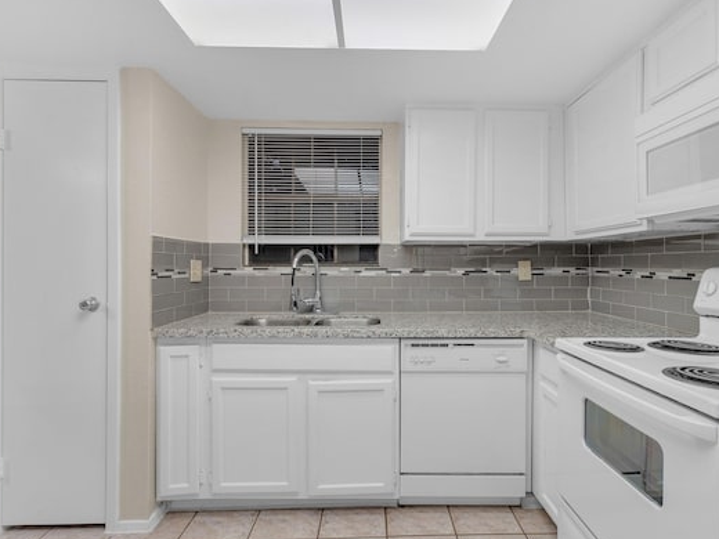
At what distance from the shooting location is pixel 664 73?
1426mm

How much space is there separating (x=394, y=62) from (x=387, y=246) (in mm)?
1128

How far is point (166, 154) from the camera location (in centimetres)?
209

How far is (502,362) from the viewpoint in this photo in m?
1.91

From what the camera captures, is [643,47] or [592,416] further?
[643,47]

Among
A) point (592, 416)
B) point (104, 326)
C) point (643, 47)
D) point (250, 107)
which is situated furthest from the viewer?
point (250, 107)

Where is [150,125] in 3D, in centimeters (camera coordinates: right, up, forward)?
(-97, 67, 194)

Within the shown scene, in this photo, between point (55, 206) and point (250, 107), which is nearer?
point (55, 206)

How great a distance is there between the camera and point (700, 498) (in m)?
0.84

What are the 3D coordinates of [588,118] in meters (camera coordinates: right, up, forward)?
(1.16, 0.76, 1.98)

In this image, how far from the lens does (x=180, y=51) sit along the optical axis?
1.79 m

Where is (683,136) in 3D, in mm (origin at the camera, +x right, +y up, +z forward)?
(1069, 438, 1272)

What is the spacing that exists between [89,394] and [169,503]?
67cm

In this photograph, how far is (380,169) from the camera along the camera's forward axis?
2642mm

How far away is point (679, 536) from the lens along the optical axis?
889 mm

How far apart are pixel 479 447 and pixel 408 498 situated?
435 millimetres

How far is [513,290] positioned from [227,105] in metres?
2.08

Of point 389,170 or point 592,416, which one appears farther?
point 389,170

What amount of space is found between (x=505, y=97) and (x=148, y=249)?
78.2 inches

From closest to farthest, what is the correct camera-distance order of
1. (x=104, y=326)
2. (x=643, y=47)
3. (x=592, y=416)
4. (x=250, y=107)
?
(x=592, y=416) < (x=643, y=47) < (x=104, y=326) < (x=250, y=107)

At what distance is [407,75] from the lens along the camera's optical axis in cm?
192

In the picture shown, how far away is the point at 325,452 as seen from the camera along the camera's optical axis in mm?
1937

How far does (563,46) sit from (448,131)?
0.71 m
